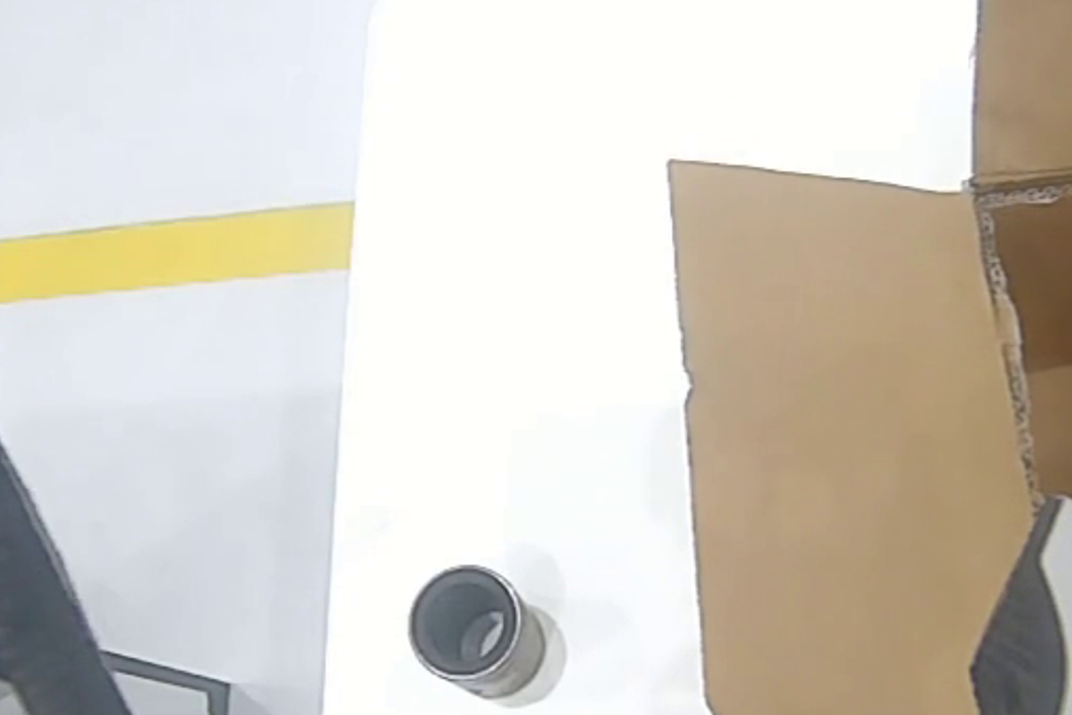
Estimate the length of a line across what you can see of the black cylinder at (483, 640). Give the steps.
Actual size: about 4.7 cm
Endpoints: (448, 679), (522, 597)
Size in the image = sqrt((522 - 448)^2 + (679 - 597)^2) = 110 px
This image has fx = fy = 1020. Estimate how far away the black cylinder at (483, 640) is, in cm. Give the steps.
Depth = focal length * actual size / size in the image = 1020 * 4.7 / 110 = 43.6 cm
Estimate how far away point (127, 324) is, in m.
1.307
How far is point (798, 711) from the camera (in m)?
0.301
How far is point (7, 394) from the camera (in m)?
1.293
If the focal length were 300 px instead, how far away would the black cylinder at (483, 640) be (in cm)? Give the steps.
Depth = focal length * actual size / size in the image = 300 * 4.7 / 110 = 12.8 cm
